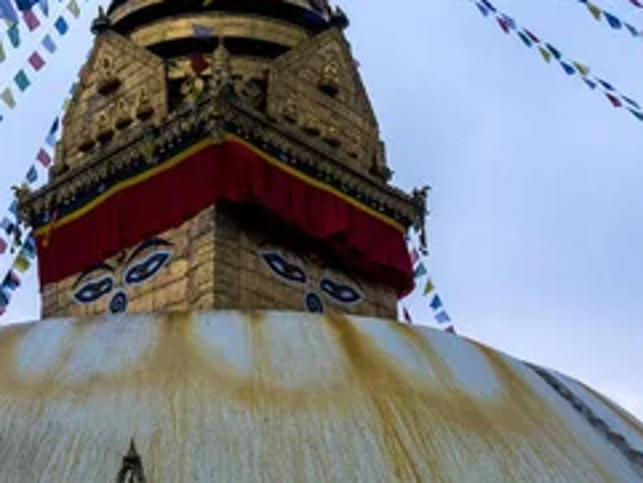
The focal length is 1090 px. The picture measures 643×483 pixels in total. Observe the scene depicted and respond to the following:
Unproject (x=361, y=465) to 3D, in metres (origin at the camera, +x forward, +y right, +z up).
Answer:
(5.70, 0.20, -1.14)

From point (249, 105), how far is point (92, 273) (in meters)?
2.38

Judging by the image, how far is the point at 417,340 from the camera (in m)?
7.14

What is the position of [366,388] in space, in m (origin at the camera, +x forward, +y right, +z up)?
(6.33, 0.25, -0.83)

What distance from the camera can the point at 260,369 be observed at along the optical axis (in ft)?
20.9

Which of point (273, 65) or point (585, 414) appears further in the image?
point (273, 65)

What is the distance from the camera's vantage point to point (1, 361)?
659cm

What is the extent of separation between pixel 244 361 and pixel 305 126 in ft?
17.2

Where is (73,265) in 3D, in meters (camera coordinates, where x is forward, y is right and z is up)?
(11.18, -2.58, -0.25)

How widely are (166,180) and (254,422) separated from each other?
5.17 metres

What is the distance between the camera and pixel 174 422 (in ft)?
19.1

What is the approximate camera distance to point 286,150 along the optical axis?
10839mm

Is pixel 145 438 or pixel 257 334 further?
pixel 257 334

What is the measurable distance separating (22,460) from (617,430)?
394 cm

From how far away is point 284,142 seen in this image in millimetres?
10832

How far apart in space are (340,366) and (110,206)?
5.09m

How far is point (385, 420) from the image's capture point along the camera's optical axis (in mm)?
6073

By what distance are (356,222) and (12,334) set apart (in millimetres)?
5052

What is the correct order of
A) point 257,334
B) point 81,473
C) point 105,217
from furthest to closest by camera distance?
point 105,217 > point 257,334 > point 81,473

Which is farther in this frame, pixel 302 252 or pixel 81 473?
pixel 302 252

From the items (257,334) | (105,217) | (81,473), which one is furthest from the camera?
(105,217)

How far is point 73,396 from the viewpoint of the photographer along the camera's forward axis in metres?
6.08

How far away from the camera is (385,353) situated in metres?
6.81
